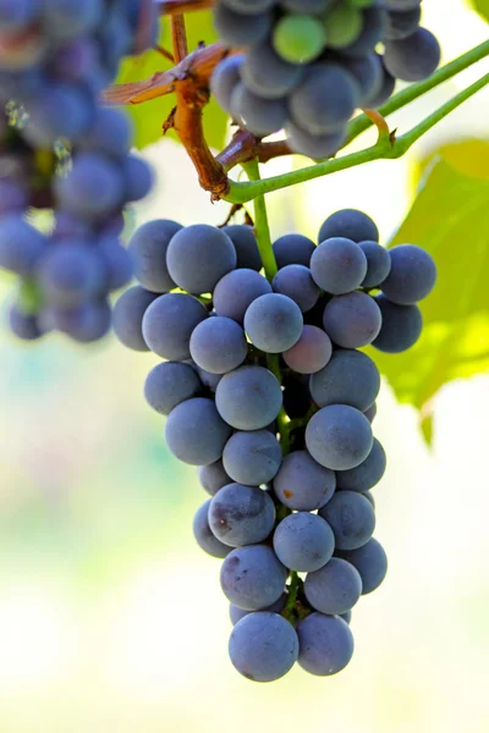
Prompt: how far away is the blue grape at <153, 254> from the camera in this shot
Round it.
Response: 32 cm.

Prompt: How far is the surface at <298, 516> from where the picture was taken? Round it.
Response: 32 cm.

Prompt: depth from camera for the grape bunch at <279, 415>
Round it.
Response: 33 cm.

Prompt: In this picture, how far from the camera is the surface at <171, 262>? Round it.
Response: 31 cm.

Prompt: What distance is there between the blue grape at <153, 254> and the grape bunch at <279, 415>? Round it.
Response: 5 cm.

